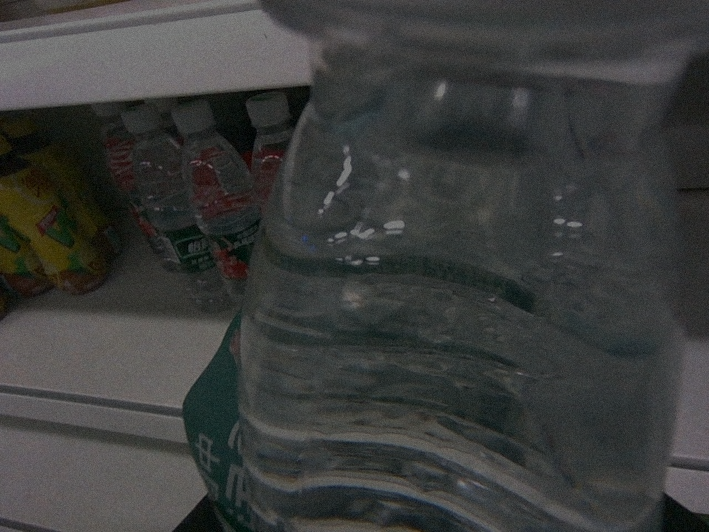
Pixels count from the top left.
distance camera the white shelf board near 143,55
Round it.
Maybe 19 centimeters.
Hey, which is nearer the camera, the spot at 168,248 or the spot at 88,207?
It's the spot at 168,248.
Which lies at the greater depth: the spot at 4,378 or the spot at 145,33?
The spot at 4,378, I'd say.
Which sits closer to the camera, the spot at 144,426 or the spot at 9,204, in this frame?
The spot at 144,426 is nearer the lens.
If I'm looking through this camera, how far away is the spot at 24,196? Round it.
Somewhere near 49 centimeters.
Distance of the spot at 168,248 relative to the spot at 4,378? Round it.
Roughly 23 centimeters in a straight line.
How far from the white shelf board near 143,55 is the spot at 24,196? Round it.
Best guess: 41 centimeters.
